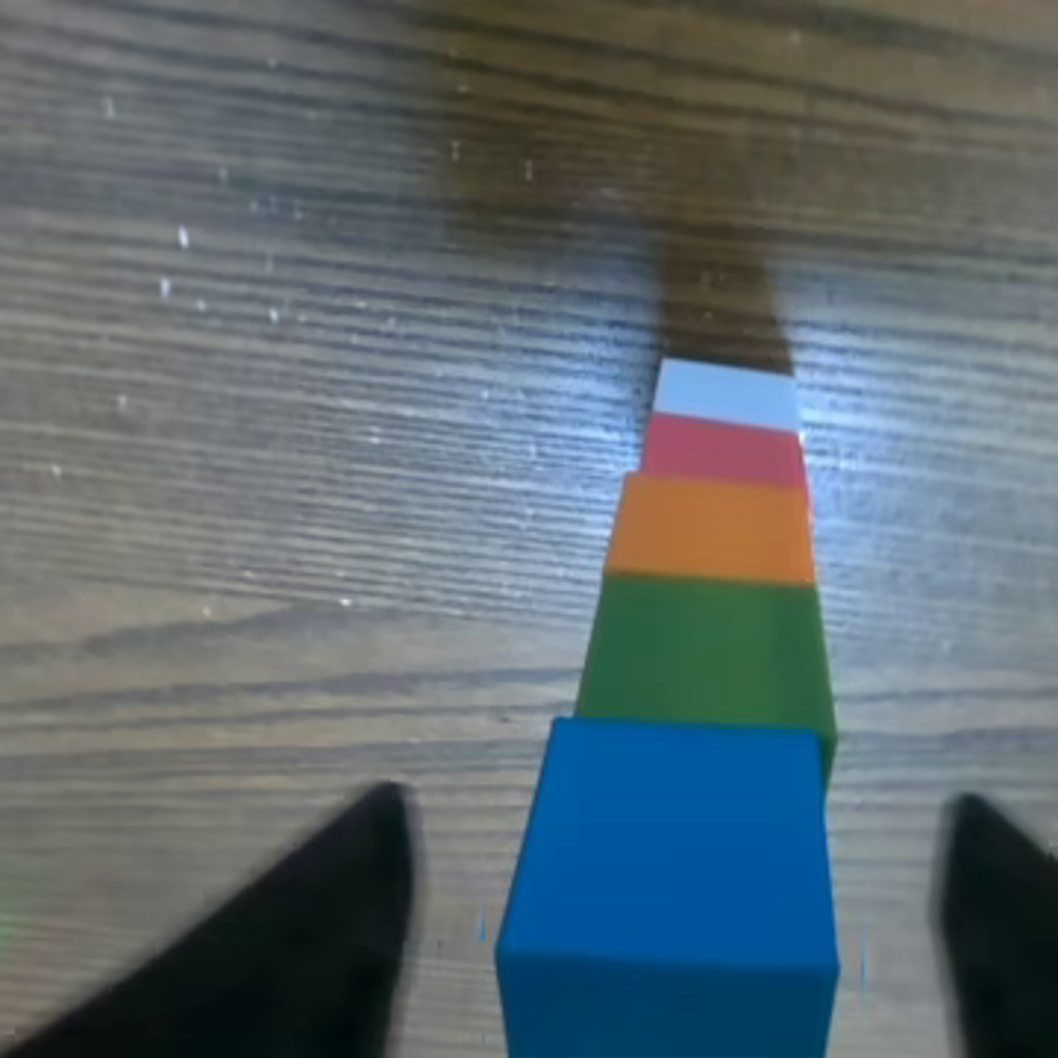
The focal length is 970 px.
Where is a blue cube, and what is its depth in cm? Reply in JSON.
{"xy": [668, 915], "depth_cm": 7.6}
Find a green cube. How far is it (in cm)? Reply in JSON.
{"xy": [709, 656], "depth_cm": 10.3}
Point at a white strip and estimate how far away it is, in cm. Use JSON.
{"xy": [727, 395], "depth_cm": 17.1}
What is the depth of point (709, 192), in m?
0.167
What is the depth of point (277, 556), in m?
0.207
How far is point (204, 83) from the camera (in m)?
0.161
